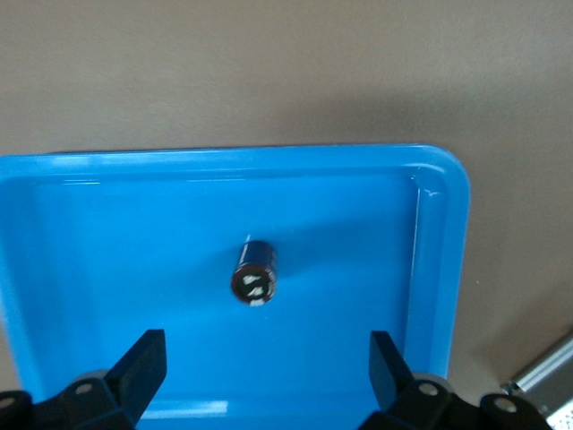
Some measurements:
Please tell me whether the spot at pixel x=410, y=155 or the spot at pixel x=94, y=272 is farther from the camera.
spot at pixel x=94, y=272
